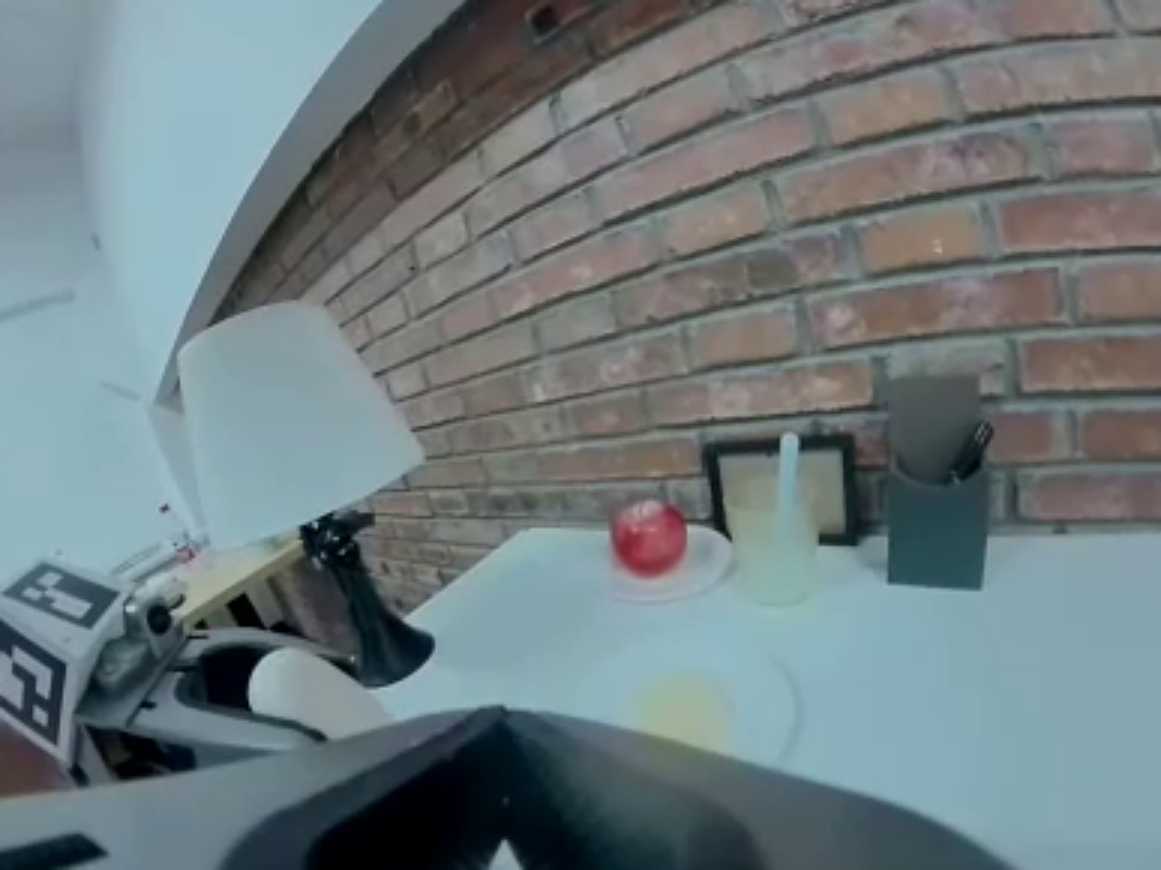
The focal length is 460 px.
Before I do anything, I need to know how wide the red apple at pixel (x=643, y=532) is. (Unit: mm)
Approximately 71 millimeters.

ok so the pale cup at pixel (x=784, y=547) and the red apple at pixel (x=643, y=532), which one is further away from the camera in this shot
The red apple.

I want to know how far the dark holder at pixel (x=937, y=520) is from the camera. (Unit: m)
Approximately 0.279 meters.

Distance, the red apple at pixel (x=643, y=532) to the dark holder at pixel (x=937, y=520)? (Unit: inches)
Approximately 9.6 inches.

